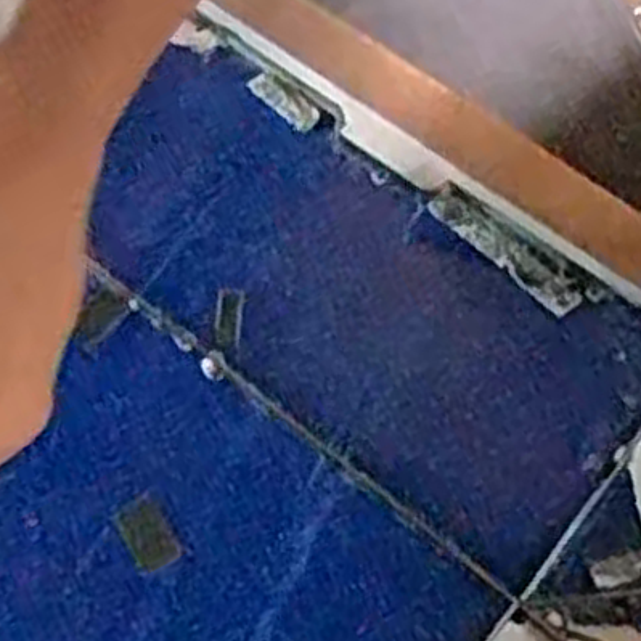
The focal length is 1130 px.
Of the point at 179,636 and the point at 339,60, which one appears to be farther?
the point at 339,60

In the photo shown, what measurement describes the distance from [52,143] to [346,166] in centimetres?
11.0

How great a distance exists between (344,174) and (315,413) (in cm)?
7.1

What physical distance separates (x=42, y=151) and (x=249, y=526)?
10.4cm

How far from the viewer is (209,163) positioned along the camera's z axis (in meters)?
0.32

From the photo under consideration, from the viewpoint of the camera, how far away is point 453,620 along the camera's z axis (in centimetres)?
26.2

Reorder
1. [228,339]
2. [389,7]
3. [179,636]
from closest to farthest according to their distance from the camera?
[179,636]
[228,339]
[389,7]

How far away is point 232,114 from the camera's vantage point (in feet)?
1.06

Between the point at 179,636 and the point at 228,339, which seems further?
the point at 228,339

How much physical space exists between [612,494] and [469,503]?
0.113 ft

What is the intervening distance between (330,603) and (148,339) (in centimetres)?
8.1

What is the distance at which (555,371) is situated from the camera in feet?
0.96

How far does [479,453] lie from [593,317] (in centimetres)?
4.9

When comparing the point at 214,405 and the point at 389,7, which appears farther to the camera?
the point at 389,7

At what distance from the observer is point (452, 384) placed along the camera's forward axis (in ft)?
0.96

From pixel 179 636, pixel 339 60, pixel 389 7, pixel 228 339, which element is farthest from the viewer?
pixel 389 7

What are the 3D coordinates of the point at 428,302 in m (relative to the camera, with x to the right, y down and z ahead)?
(0.029, -0.005, 0.300)

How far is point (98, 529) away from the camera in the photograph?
0.27 metres

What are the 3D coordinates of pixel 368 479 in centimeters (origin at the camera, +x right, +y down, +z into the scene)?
(1.2, 3.8, 27.9)

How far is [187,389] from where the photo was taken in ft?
0.94

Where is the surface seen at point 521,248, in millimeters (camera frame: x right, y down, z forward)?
(54, -20, 305)

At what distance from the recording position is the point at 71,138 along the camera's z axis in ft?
0.75

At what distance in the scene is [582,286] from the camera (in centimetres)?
30.0
